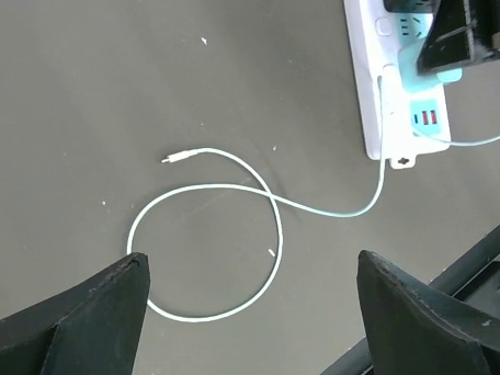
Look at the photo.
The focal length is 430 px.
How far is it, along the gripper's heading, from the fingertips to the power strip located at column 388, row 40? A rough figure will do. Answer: 11 in
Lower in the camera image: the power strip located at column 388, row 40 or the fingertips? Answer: The fingertips
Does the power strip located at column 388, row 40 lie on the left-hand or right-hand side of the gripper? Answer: Right
